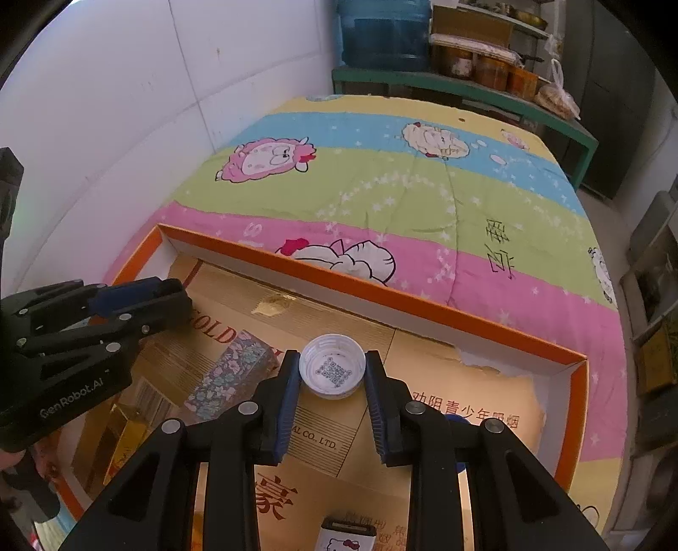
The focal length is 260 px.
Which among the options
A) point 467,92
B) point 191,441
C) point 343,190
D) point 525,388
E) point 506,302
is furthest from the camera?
point 467,92

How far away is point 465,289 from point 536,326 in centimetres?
5.9

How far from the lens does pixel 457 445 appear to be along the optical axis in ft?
0.210

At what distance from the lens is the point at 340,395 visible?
115mm

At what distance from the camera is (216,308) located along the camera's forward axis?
0.157 meters

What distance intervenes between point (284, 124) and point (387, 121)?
0.150 metres

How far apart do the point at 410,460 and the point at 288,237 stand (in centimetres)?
16.2

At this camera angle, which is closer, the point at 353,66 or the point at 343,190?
the point at 343,190

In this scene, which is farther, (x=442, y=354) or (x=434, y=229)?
(x=434, y=229)

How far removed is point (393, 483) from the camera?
0.096 meters

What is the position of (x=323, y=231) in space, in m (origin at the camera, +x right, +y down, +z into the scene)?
(-0.008, -0.043, 0.189)

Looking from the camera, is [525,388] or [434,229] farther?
[434,229]

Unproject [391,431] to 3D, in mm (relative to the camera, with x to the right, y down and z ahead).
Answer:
(18, 44, 72)

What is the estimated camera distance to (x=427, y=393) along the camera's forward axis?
120 millimetres

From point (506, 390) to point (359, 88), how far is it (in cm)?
89.0

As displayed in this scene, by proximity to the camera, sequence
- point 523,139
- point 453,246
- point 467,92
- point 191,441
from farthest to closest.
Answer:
point 467,92
point 523,139
point 453,246
point 191,441

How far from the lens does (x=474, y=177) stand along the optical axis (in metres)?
0.222

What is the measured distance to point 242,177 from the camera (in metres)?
0.248

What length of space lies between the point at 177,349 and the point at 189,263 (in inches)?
2.79

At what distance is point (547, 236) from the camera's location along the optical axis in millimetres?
176

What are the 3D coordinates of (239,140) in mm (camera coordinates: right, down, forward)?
(-137, -214, 314)

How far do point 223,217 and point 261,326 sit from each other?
121 mm

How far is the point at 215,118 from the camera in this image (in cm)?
29.0
